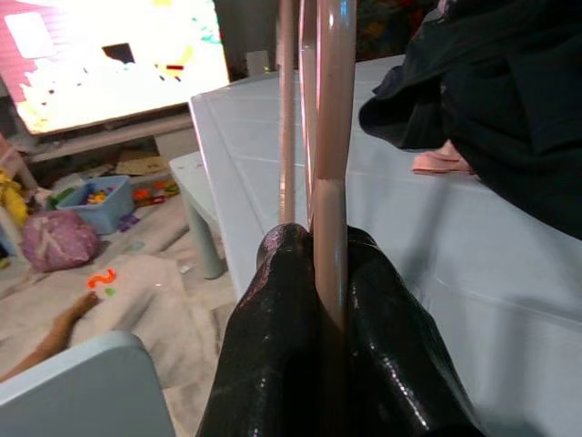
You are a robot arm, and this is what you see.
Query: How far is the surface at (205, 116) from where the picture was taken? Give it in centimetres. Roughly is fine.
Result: 56 centimetres
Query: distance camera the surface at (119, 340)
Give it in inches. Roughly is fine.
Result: 13 inches
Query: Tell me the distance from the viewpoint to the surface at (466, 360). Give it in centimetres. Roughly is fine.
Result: 15 centimetres
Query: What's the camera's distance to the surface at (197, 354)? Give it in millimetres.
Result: 1033 millimetres
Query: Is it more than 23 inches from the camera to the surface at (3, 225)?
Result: Yes
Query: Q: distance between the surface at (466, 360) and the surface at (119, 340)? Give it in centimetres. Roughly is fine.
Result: 30 centimetres
